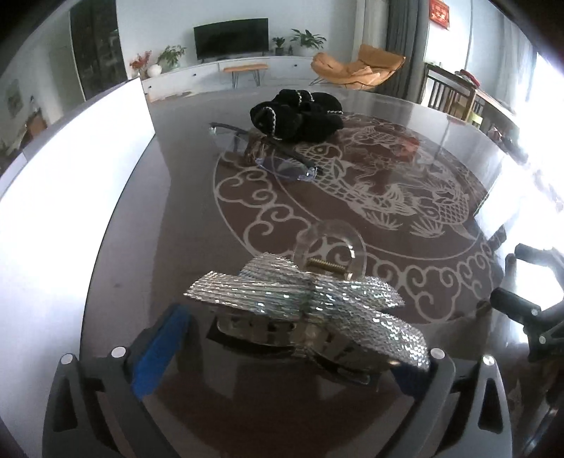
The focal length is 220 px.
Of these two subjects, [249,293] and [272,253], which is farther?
[272,253]

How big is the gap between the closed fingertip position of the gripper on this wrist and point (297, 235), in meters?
0.044

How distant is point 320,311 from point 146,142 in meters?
0.294

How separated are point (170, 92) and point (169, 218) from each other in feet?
8.881

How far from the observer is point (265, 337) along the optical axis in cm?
8.9

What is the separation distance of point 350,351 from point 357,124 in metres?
0.298

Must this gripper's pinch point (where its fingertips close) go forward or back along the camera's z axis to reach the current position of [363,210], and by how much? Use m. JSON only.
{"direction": "forward", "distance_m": 0.028}

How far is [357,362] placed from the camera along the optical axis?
7.4 cm

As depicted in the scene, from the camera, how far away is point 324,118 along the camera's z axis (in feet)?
0.676

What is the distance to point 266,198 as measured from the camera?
166 mm

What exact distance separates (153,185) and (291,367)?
193 mm

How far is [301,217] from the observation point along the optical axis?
154 mm

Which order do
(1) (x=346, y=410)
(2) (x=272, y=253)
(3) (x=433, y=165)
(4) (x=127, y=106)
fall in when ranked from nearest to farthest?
(1) (x=346, y=410)
(2) (x=272, y=253)
(4) (x=127, y=106)
(3) (x=433, y=165)

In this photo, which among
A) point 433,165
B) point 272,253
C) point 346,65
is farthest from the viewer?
point 346,65

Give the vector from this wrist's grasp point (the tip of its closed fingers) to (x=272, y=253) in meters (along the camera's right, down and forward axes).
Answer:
(-0.003, -0.028, 0.005)

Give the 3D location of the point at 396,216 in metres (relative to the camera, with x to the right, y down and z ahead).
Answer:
(0.097, -0.021, 0.156)

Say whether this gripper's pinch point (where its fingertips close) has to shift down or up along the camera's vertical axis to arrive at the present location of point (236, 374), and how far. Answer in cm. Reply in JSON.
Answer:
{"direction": "down", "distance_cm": 3.1}

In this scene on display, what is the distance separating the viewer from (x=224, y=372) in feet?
0.305

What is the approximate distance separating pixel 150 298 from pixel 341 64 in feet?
7.840

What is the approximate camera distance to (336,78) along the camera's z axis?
1361 millimetres

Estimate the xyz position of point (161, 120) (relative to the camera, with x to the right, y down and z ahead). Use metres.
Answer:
(-0.203, -0.215, 0.299)

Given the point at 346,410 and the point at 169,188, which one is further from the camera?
the point at 169,188

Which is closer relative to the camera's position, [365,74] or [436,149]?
[436,149]

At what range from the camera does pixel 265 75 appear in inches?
76.25

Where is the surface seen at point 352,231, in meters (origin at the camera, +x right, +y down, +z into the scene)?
(0.053, -0.008, 0.146)

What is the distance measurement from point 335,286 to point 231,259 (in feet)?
0.241

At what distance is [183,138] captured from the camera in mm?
239
